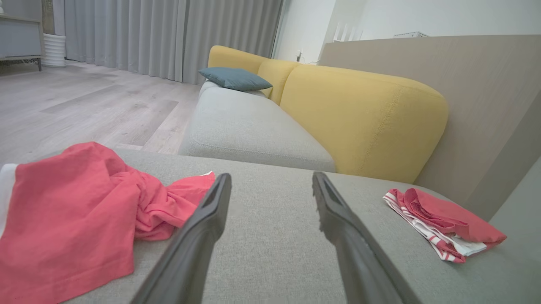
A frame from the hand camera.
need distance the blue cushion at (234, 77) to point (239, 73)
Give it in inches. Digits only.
5.7
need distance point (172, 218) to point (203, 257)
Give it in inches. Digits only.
7.6
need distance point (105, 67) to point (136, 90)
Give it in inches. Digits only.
53.2
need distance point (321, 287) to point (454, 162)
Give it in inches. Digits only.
30.8
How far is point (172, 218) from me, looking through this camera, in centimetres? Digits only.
23.6
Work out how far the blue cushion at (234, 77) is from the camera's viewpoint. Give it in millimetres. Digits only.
1639
